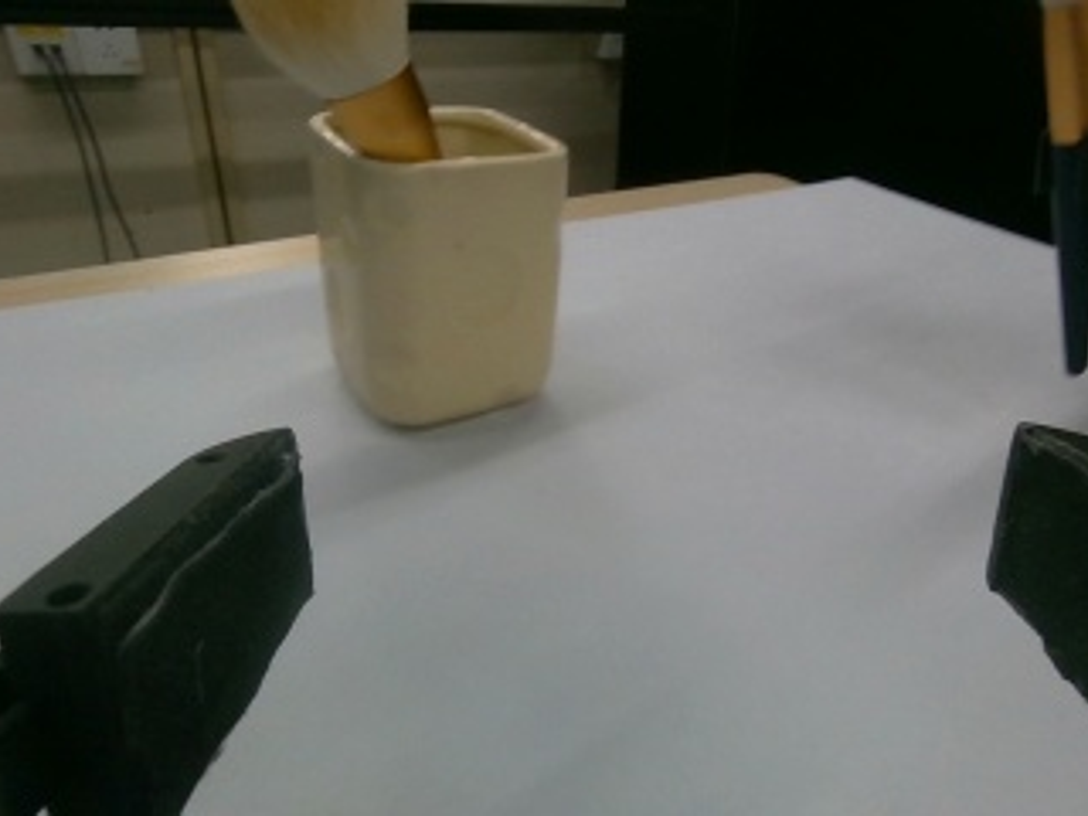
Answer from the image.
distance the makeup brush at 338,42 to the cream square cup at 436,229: 6.6 centimeters
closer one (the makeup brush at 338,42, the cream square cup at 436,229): the makeup brush
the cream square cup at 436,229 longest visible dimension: 13.2 centimeters
